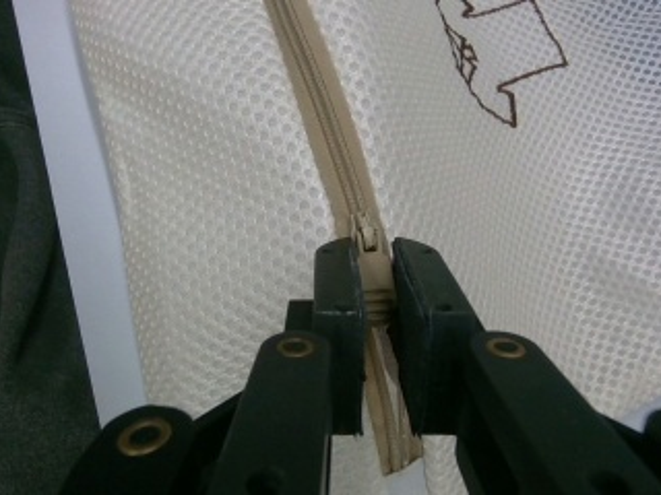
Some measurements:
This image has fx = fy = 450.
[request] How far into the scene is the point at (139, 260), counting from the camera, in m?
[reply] approximately 0.143 metres
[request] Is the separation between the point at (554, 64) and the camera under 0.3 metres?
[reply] yes
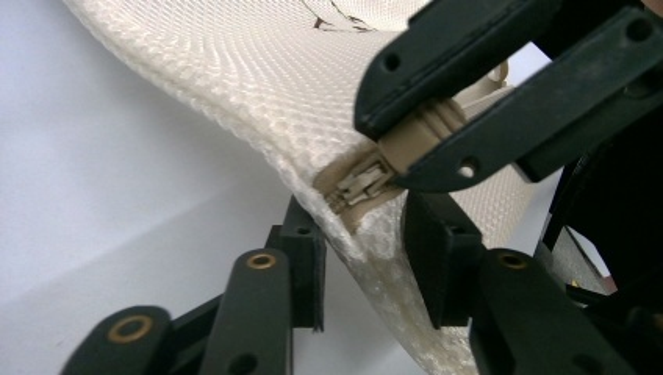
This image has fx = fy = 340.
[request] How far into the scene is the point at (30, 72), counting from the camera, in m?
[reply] approximately 0.109 metres
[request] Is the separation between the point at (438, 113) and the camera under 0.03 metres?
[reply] no
